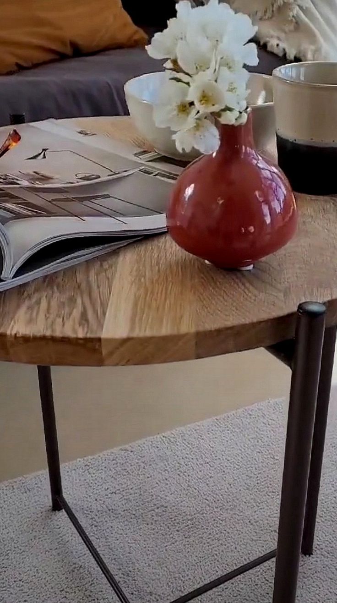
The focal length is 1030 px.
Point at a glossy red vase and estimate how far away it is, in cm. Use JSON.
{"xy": [232, 204], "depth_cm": 72.2}
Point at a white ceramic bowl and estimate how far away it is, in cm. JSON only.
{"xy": [163, 136], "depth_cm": 93.0}
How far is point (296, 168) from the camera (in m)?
0.870
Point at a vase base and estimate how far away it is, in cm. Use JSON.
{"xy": [241, 268], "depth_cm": 74.7}
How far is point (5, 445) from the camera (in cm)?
126.8
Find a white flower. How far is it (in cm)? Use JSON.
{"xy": [174, 106], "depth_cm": 67.9}
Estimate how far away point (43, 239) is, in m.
0.747
